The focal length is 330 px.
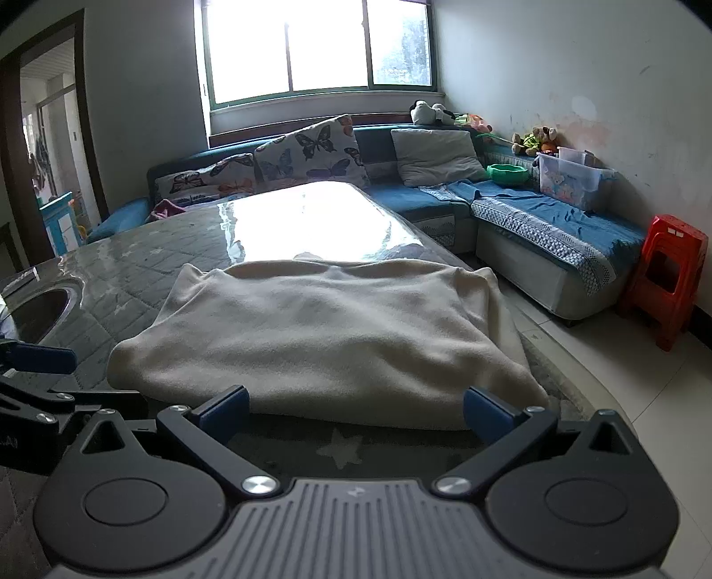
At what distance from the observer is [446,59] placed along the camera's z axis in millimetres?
2296

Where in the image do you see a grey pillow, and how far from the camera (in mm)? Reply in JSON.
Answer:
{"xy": [436, 156], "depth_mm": 1935}

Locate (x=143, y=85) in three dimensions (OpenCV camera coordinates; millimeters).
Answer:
(-1306, -1365, 1350)

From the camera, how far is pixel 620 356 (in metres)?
1.046

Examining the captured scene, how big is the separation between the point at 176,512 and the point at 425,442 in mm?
139

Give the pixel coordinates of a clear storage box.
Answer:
[574,178]

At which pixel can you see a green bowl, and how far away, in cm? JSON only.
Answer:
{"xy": [510, 174], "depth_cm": 168.7}

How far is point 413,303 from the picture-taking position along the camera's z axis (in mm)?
227

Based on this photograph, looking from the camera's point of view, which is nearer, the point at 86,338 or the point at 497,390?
the point at 497,390

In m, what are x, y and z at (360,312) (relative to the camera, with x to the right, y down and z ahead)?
(0.002, 0.003, 0.213)

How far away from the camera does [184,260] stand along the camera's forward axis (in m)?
0.388

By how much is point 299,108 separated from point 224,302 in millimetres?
2640

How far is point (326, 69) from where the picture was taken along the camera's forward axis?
2.278m

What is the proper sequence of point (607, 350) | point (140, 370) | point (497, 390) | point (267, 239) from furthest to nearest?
point (607, 350)
point (267, 239)
point (140, 370)
point (497, 390)

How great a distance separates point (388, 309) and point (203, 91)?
2261 mm

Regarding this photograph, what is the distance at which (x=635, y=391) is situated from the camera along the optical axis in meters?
0.888

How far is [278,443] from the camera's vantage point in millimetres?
164

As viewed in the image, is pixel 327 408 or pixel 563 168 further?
pixel 563 168

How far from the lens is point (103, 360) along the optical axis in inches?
8.90

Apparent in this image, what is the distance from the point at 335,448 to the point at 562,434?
0.118m
